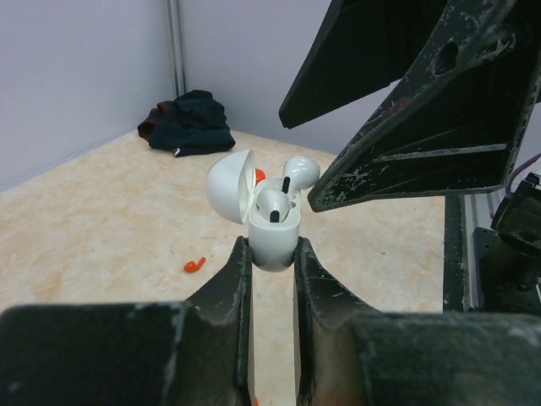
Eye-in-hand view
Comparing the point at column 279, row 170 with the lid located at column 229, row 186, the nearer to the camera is the lid located at column 229, row 186.
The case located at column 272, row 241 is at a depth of 12 cm.
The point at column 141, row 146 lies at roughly 72 cm from the camera.
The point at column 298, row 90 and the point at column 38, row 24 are 59 cm apart.
